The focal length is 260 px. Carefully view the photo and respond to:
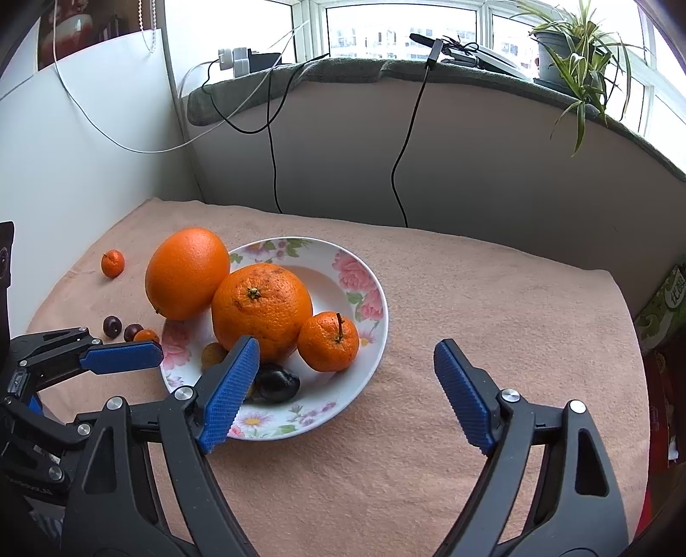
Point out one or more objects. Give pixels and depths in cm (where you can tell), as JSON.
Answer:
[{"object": "stemmed mandarin", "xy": [328, 341], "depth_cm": 14.6}, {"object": "dark plum", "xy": [277, 384], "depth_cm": 14.6}, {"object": "potted plant", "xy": [570, 47]}]

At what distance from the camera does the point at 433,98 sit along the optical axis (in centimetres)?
29.4

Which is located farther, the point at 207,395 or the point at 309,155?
the point at 309,155

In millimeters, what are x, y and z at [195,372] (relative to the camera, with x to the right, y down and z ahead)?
(-110, 76, 163)

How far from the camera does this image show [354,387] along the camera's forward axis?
0.461ft

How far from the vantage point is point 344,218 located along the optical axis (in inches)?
18.78

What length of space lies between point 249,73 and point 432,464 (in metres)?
0.614

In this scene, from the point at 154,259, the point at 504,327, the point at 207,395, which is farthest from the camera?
the point at 504,327

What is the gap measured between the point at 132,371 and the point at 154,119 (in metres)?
0.521

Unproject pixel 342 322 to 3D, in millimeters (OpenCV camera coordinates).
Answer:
(-1, 31, 153)

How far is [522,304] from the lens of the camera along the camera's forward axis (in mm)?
206

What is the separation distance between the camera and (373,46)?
2.751 feet

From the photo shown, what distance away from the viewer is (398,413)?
15.4 cm

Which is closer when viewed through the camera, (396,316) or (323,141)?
(396,316)

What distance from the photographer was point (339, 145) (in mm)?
387

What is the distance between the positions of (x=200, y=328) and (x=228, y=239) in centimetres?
14.3

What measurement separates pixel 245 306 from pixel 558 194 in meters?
0.451

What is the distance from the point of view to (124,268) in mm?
289
